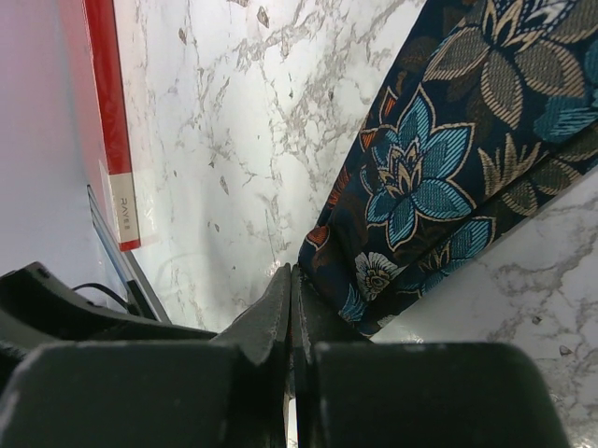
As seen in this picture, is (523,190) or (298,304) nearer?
(523,190)

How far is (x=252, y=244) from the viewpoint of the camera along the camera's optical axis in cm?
19.6

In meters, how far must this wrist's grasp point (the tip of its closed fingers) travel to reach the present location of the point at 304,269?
0.015

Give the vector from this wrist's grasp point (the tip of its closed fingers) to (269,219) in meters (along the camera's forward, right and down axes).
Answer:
(0.027, -0.011, -0.023)

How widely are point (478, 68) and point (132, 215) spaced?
1.195 ft

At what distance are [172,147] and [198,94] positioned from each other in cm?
6.2

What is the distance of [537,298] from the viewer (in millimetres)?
88

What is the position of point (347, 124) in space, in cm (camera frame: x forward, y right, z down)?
(12.3, 1.7, -3.4)

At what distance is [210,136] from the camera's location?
0.204 metres

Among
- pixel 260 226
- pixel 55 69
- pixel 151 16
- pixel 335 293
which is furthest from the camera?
pixel 55 69

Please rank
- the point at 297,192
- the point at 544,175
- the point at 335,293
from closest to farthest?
the point at 544,175 → the point at 335,293 → the point at 297,192

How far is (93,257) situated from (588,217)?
75.0 cm

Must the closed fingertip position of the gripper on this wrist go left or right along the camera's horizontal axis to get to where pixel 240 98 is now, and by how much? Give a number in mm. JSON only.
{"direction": "left", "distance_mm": 25}

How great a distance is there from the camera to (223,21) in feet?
0.542

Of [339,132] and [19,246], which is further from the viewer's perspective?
[19,246]

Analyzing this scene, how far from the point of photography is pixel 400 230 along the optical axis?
10.2cm

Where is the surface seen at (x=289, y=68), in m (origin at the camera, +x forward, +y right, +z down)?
(0.138, -0.003, -0.059)

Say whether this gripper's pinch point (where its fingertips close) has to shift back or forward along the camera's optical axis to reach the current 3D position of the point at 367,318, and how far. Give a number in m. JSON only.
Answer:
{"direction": "back", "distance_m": 0.025}

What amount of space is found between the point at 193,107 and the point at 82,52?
19.0 cm

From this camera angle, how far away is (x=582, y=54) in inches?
2.59

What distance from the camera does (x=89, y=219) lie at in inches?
24.90

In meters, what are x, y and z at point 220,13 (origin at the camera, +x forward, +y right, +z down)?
(0.165, -0.035, -0.097)

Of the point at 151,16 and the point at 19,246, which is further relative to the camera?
the point at 19,246

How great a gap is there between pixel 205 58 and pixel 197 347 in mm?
185

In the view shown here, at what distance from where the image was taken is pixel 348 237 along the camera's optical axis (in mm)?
121

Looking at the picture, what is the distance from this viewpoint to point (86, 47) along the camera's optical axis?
0.295m

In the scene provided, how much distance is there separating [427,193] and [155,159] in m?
0.247
